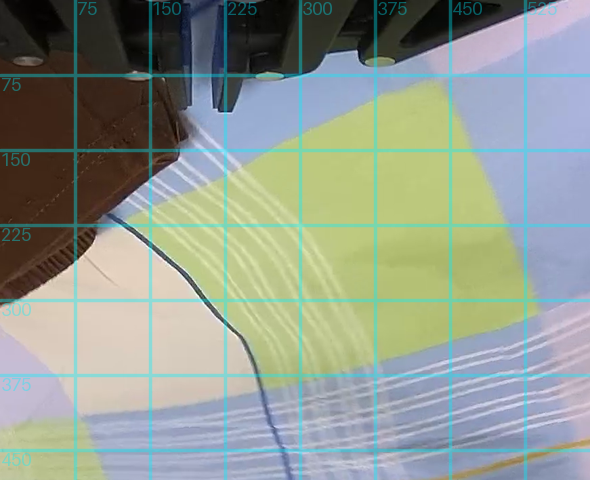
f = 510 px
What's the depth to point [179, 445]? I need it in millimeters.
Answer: 343 millimetres.
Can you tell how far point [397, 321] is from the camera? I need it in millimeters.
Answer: 275 millimetres.
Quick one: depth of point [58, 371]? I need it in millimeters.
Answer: 365 millimetres.
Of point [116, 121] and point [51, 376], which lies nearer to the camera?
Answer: Point [116, 121].
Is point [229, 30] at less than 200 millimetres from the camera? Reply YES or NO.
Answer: YES.
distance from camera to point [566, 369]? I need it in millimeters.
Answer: 228 millimetres.
